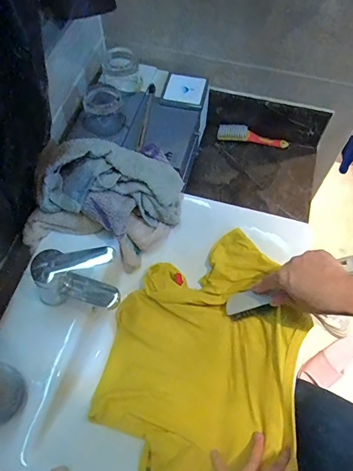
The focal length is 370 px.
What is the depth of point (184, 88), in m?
0.752
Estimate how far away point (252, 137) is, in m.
0.852
